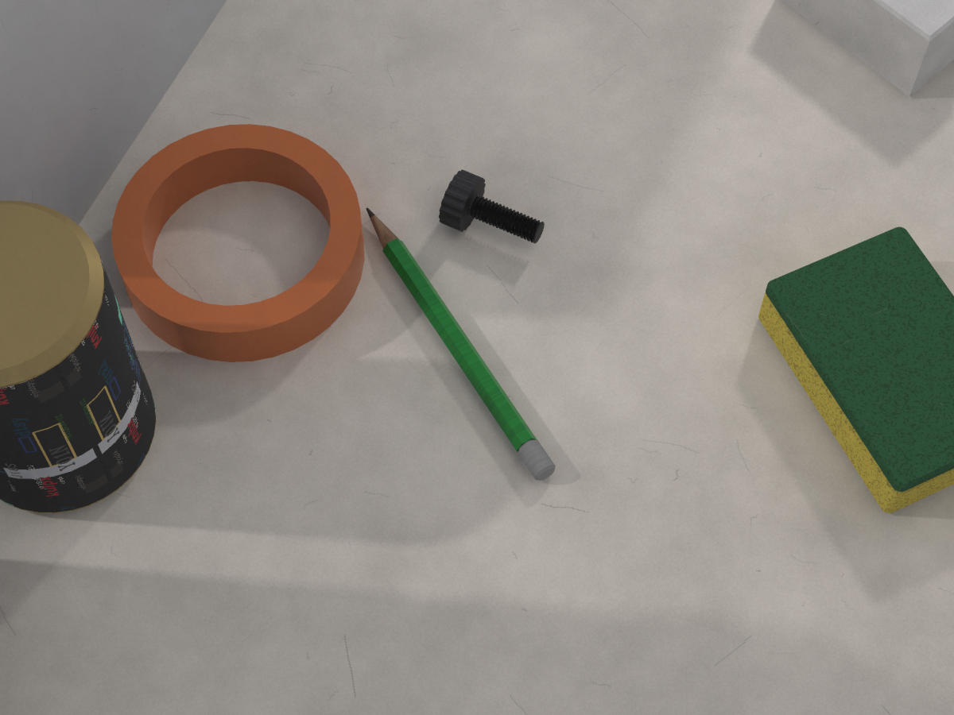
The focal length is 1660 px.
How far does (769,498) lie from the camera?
0.636 meters

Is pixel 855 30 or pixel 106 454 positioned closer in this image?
pixel 106 454

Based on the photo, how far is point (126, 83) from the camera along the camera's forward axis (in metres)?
0.692

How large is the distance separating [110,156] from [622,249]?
22.0 cm

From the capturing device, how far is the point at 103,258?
689 mm

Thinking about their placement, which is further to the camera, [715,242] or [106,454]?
[715,242]

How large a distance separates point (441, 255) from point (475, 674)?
181 mm

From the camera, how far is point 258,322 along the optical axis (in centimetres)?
64.6

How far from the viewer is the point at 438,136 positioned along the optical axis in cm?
71.9

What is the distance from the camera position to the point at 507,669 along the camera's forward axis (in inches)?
23.76

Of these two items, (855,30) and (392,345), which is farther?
(855,30)

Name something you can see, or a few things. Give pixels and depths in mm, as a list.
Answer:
- bolt (473,205): 683 mm
- pencil (464,353): 657 mm

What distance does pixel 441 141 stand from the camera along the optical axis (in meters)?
0.718

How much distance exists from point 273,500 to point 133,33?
20.3 centimetres

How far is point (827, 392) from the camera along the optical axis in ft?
2.088

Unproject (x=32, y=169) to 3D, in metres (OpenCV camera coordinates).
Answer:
(-0.172, -0.073, 0.644)

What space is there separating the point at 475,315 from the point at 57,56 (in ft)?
0.629

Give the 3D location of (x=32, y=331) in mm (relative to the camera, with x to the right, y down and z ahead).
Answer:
(-146, -9, 546)
